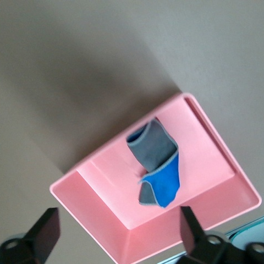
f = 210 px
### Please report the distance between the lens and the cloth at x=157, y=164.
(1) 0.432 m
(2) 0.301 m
1

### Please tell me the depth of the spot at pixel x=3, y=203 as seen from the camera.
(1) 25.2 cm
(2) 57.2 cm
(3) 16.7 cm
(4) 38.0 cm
2

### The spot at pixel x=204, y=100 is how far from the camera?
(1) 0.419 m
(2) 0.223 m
1

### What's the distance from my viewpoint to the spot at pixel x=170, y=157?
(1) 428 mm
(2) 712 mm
1

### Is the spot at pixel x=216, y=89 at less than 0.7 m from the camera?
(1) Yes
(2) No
1

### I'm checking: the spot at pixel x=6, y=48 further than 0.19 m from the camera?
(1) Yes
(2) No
1

